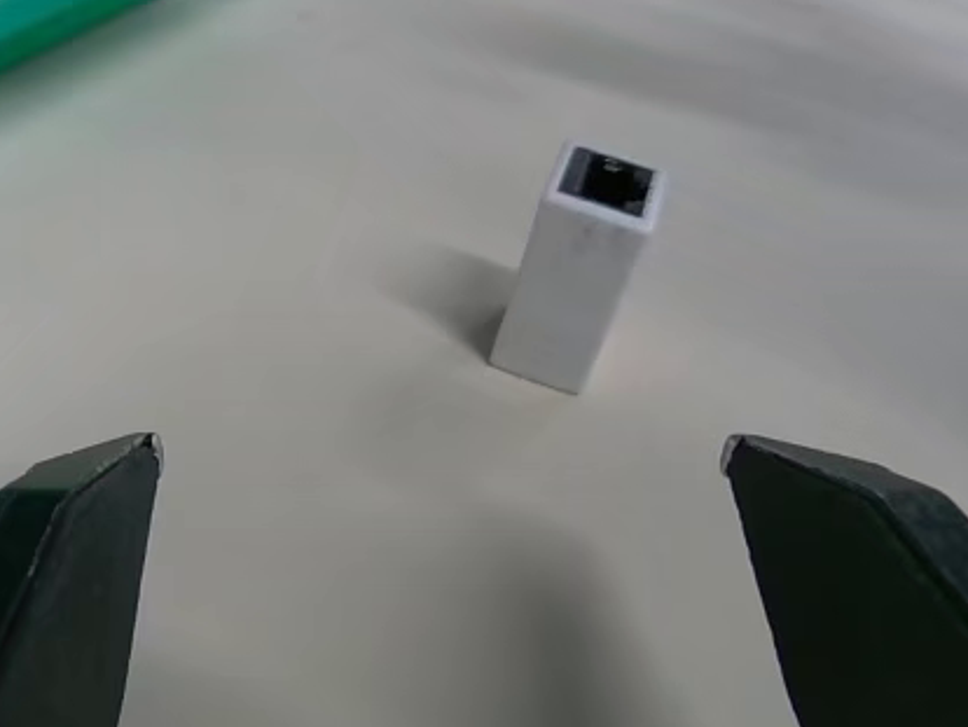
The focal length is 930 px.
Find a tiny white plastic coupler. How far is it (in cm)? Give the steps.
Position in the image: (581, 269)
Opposite edges: (530, 379), (619, 158)
Apparent size = sqrt((619 - 530)^2 + (379 - 158)^2) = 238 px
Actual size: about 3.7 cm
Depth = focal length * actual size / apparent size = 930 * 3.7 / 238 = 14.5 cm
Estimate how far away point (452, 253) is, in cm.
17.0
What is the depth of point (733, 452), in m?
0.107
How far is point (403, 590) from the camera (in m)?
0.119
